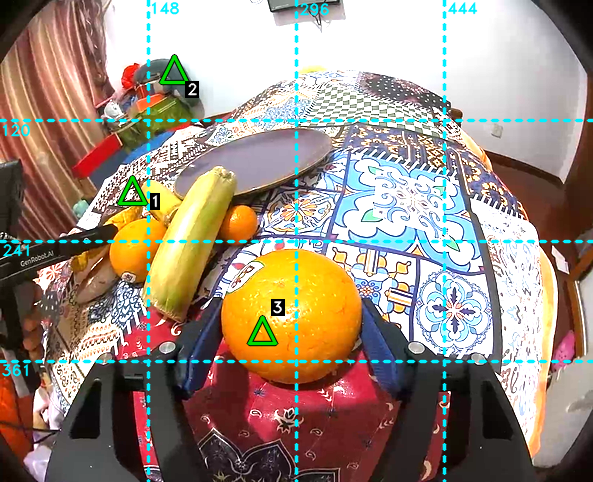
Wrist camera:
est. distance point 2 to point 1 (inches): 59
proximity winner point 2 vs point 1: point 1
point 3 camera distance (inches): 3
